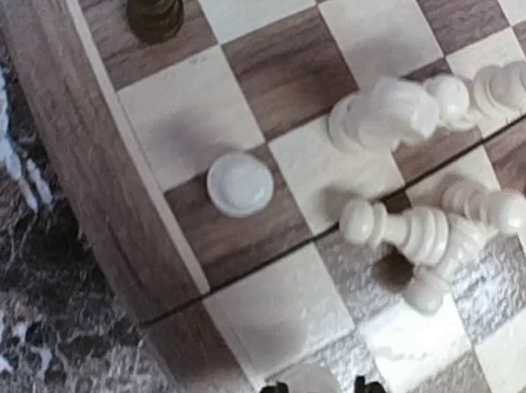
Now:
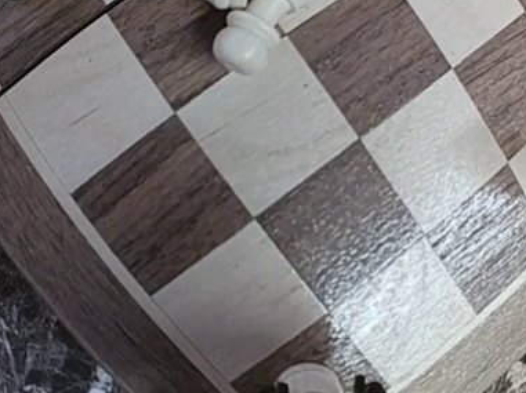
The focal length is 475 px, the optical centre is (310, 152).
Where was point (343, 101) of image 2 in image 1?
[468, 322]
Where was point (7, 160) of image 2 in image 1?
[209, 348]
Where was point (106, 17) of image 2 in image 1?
[313, 246]
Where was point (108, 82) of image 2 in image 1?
[308, 299]
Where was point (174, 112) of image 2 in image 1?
[356, 326]
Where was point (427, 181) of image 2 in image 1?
[507, 373]
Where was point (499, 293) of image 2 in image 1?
out of view
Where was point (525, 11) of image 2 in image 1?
out of view
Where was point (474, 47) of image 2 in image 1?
out of view
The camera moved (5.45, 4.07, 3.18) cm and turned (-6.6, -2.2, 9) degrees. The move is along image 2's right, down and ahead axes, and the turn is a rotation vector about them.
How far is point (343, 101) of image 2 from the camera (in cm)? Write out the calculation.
Match in image 1: (468, 322)
Lens distortion: too large to triangulate
Depth ≈ 11.0 cm
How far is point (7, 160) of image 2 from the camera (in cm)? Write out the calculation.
Match in image 1: (209, 348)
Lens distortion: too large to triangulate
Depth ≈ 9.4 cm
